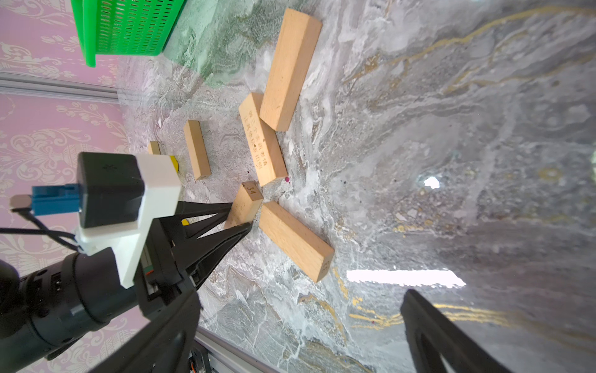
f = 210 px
Query: How far from the camera would you say the spot at pixel column 331, row 48 is? Report lengths in cm. Tell me briefly.
Result: 13.9 cm, roughly.
Query: What is the direct line distance between the spot at pixel column 322, row 20 and the spot at pixel column 209, row 50? Report lengths in cm. Tell me briefly.
Result: Roughly 17.1 cm.
Query: What's the straight distance from the spot at pixel column 119, row 184 over to the spot at pixel column 97, row 198? Report lengths in cm. Tell me briefly.
Result: About 1.1 cm.
Query: The spot at pixel column 137, row 241 — depth? Report lengths in cm. Tell me briefly.
Result: About 13.7 cm from the camera.
Query: Find the distance between the spot at pixel column 209, row 50 and the camera. Report lengths in cm. Tell me briefly.
Result: That's 25.1 cm.
Query: Based on this photo, what's the distance between the spot at pixel column 137, row 241 and the spot at pixel column 186, row 190? Report lengths in cm. Tell me briefly.
Result: 25.1 cm or so.
Query: which of the spot at pixel column 186, row 190 and the spot at pixel column 97, row 198 does the camera see from farther away
Tell me briefly.
Result: I'd go with the spot at pixel column 186, row 190.
